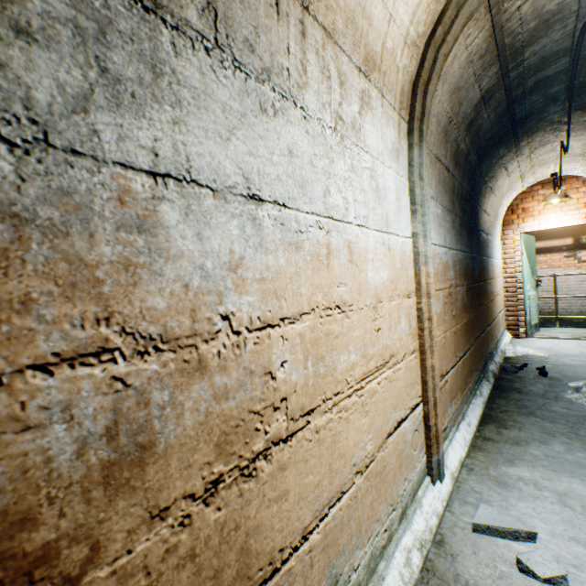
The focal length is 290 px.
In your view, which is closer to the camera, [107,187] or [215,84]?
[107,187]

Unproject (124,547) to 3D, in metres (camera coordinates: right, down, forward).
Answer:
(-0.29, 0.44, 0.51)

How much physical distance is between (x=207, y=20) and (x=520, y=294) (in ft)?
23.2

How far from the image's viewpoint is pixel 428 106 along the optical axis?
1761 mm

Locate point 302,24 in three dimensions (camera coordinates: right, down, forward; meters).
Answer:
(0.03, -0.88, 0.96)

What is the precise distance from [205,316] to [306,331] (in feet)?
1.21

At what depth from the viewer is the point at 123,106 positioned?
536 millimetres

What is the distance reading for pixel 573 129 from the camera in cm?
363

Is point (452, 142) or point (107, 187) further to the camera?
point (452, 142)

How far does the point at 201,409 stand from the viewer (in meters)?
0.63

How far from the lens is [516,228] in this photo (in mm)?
5859

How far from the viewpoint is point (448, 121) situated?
2.25m

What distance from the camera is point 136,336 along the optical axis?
0.54 metres

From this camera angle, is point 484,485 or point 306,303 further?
point 484,485

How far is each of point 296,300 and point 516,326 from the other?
683cm

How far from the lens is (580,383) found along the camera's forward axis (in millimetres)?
3367

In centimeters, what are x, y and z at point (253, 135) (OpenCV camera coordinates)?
(-11, -42, 78)

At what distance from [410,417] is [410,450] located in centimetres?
17

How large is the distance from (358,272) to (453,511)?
1584 millimetres

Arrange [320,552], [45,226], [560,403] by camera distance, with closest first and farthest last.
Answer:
[45,226] < [320,552] < [560,403]

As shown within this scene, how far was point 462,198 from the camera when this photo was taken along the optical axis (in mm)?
3018

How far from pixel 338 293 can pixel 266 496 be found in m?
0.66

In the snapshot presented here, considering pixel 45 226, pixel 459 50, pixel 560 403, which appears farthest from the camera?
pixel 560 403
